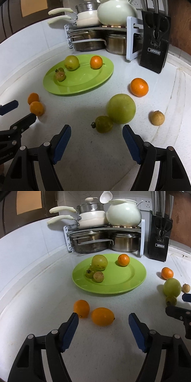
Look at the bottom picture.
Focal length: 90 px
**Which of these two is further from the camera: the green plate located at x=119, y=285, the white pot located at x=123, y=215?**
the white pot

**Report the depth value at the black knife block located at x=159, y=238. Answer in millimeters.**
about 258 millimeters

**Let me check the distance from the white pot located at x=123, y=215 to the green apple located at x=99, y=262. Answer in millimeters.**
about 220 millimeters

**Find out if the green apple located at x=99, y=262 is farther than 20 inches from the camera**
no

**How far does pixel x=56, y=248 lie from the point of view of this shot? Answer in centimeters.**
about 43.1 centimeters

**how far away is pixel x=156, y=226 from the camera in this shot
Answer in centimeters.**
about 22.4 centimeters

